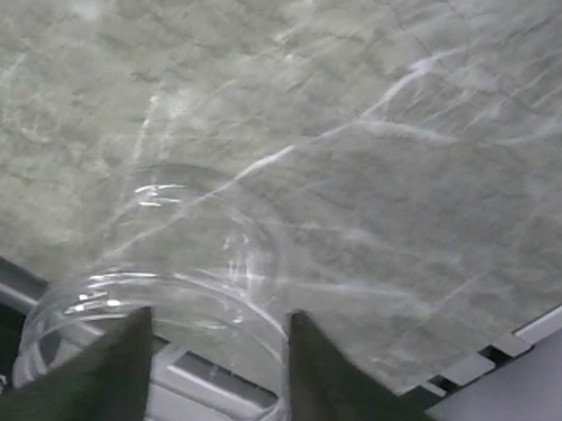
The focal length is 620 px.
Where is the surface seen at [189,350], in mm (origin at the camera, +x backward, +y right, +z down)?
(-96, -14, 22)

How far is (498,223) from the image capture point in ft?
0.707

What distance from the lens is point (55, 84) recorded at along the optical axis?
7.17 inches

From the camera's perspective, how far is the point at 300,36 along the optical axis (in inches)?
6.65

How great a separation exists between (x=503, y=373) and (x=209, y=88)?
0.190 metres

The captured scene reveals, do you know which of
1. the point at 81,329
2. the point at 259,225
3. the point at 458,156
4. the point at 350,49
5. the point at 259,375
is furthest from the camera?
the point at 81,329

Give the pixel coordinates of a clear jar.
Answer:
(217, 284)

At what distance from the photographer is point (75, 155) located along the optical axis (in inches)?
7.94

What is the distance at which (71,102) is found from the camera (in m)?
0.187

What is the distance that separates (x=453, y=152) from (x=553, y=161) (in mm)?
31

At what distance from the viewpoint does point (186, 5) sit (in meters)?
0.163

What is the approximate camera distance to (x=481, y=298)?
244 mm

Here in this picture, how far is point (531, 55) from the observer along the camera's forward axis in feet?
0.561

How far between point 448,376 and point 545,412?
4.1cm

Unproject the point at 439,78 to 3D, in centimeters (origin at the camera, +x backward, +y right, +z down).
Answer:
(-17.7, 4.4, -3.7)

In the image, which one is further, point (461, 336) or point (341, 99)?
point (461, 336)

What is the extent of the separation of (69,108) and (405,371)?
187mm
